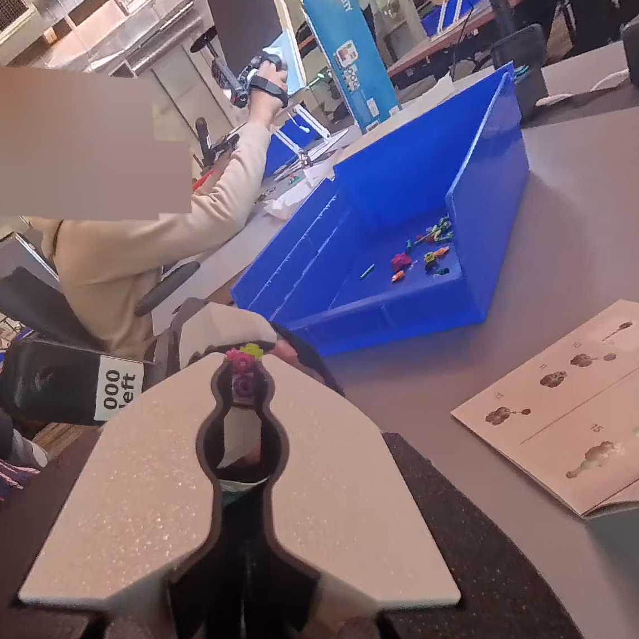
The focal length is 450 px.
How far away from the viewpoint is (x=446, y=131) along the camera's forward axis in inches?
21.84

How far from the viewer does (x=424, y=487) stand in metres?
0.083

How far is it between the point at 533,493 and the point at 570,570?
41 millimetres

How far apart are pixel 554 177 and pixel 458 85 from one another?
534 mm

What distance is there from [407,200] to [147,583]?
0.593 meters

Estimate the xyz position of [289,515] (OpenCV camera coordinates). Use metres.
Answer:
(-0.005, 0.034, 0.073)

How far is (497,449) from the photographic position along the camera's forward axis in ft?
0.830

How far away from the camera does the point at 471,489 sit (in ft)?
0.790

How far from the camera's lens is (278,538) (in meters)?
0.068

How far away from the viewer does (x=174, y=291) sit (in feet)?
3.233

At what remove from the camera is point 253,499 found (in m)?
0.284

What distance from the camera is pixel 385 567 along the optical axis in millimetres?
66

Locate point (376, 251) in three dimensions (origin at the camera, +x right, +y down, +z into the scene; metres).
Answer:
(0.063, -0.074, 0.592)

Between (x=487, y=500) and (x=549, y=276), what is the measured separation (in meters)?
0.197

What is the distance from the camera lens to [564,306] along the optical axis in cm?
32.9

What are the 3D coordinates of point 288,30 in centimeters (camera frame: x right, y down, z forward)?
(-9.3, -66.6, 119.3)
